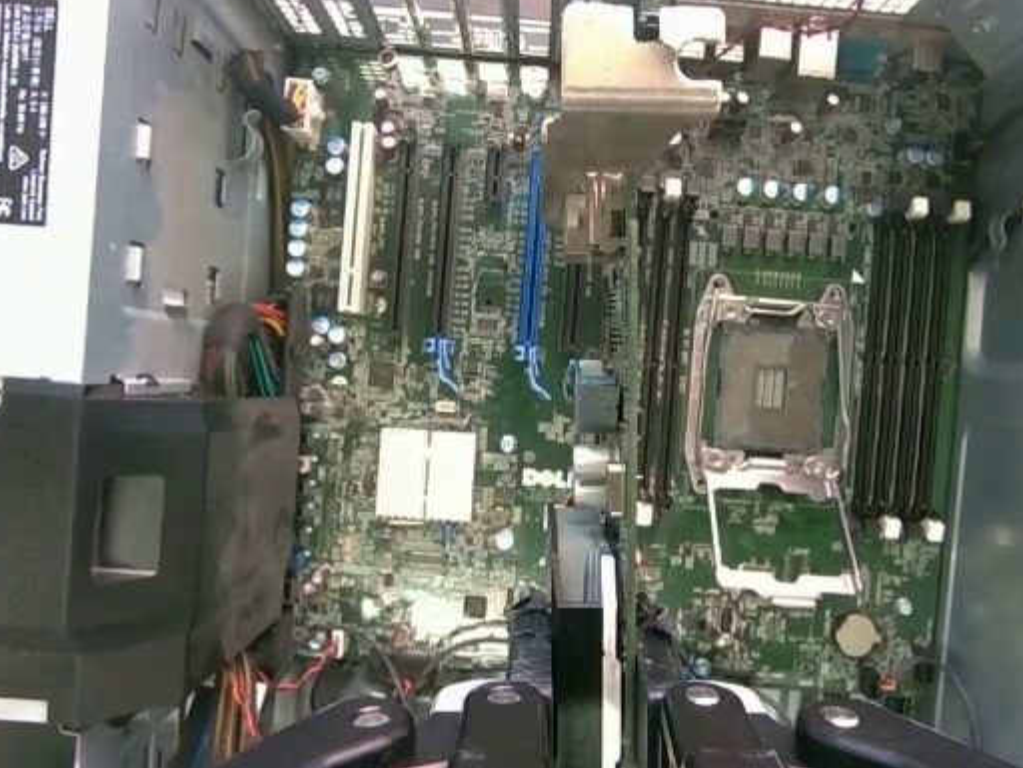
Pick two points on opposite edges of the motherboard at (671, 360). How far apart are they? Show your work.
Real size ≈ 30.3 cm
Edge pixels: (310, 334), (954, 382)
Apparent size = sqrt((954 - 310)^2 + (382 - 334)^2) = 646 px
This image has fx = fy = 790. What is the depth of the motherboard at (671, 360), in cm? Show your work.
Distance = focal length * real size / apparent size = 790 * 30.3 / 646 = 37.1 cm
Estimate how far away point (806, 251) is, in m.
0.369
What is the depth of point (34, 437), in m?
0.219
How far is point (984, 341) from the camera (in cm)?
36.0
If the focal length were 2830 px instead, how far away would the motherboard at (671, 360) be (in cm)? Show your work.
Distance = focal length * real size / apparent size = 2830 * 30.3 / 646 = 132.7 cm
